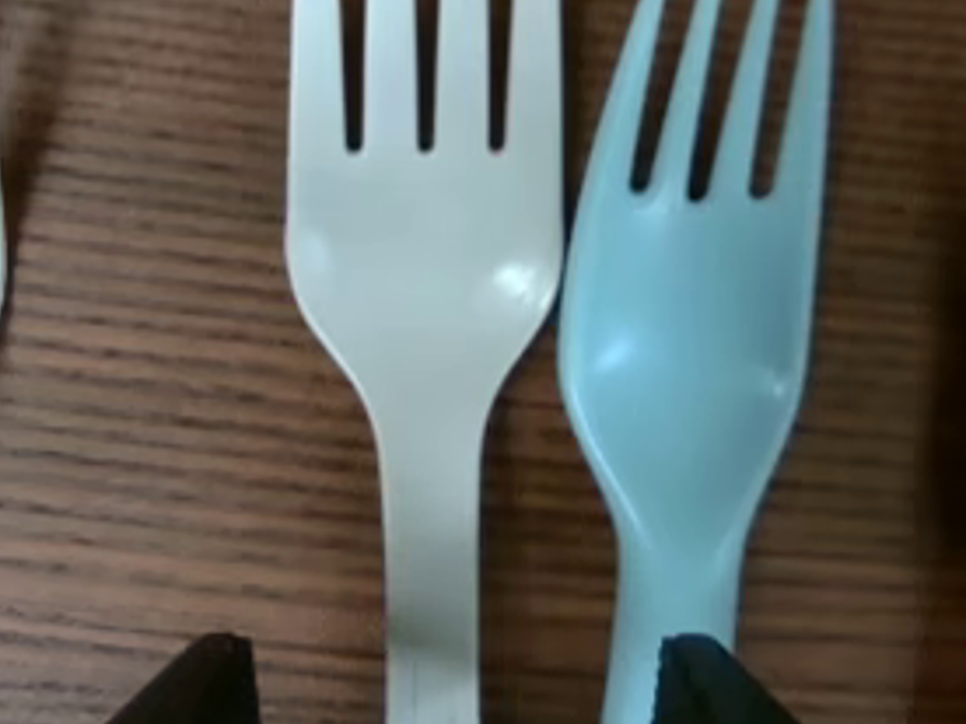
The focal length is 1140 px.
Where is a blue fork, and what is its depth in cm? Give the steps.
Pixel: (687, 313)
Opposite edges: (572, 422), (785, 441)
Apparent size = √((785 − 572)² + (441 − 422)²) = 214 px
True size ≈ 2.2 cm
Depth = focal length × true size / apparent size = 1140 × 2.2 / 214 = 11.7 cm
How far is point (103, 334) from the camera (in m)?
0.12
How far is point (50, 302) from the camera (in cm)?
11.5
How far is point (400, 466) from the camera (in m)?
0.12
